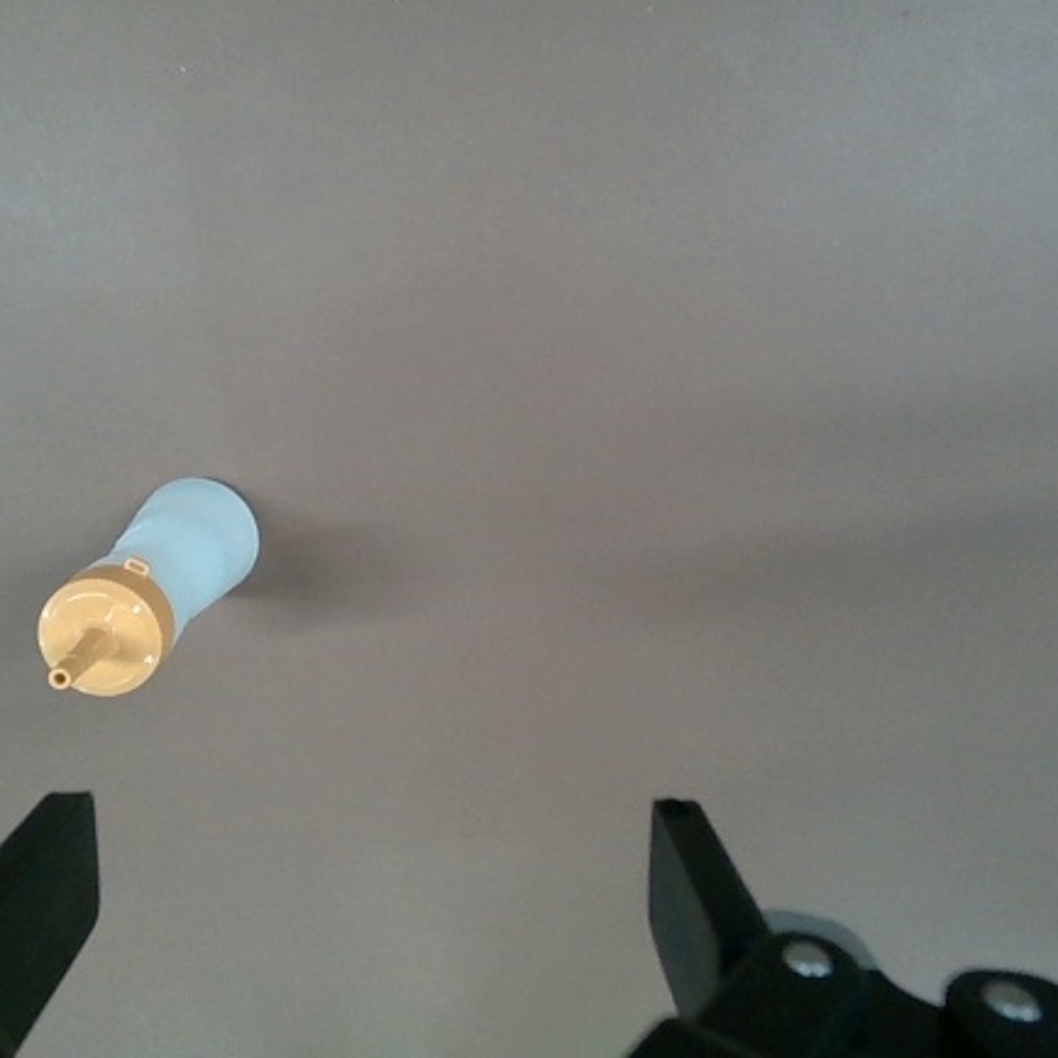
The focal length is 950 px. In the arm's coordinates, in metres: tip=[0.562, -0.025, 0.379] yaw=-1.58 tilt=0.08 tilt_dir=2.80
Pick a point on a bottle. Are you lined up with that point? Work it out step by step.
Bottle: pixel (113, 619)
Going straight down, the gripper lands at: (434, 455)
Offset right in the image ≈ -0.132 m
Offset up in the image ≈ -0.041 m
Image right, in the arm's axes = (cos(yaw), sin(yaw)) = (cos(-1.58), sin(-1.58)) = (-0.009, -1.000)
Image up, in the arm's axes = (-sin(yaw), cos(yaw)) = (1.000, -0.009)
Move = offset right × image right + offset up × image up = -0.132 × (-0.009, -1.000) + (-0.041) × (1.000, -0.009) = (-0.040, 0.132) m
Target = tip + move = (0.562, -0.025) + (-0.040, 0.132) = (0.522, 0.107) m
Distance to move = √((-0.040)² + 0.132²) = 0.138 m
Lined up (within 0.02 m)? 0.138 ≥ 0.02, so no
